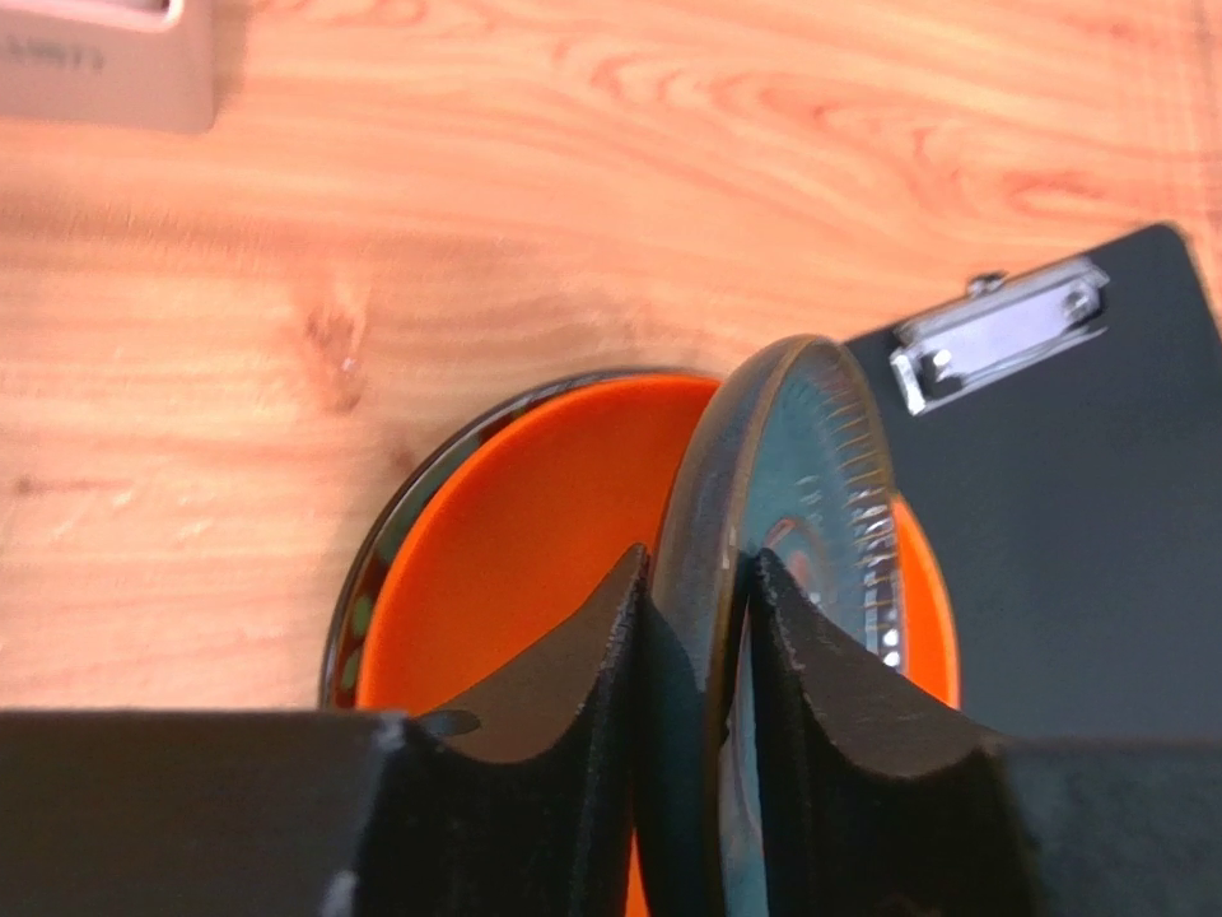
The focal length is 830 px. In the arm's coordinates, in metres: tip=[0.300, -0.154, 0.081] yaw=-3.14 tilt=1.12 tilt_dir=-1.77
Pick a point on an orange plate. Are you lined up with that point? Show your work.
Orange plate: pixel (511, 573)
Where the gripper would land if lowered vertically: (593, 592)
Gap right in the image ≈ -0.025 m
Gap up in the image ≈ 0.002 m
Image right, in the arm's axes = (cos(yaw), sin(yaw)) = (cos(-3.14), sin(-3.14)) = (-1.000, -0.002)
Image up, in the arm's axes = (-sin(yaw), cos(yaw)) = (0.002, -1.000)
Move = gap right × image right + gap up × image up = -0.025 × (-1.000, -0.002) + 0.002 × (0.002, -1.000) = (0.025, -0.002) m
New position = tip + move = (0.300, -0.154) + (0.025, -0.002) = (0.325, -0.156) m
Length of the move = √(0.025² + (-0.002)²) = 0.025 m
Lined up (within 0.02 m)? 0.025 ≥ 0.02, so no
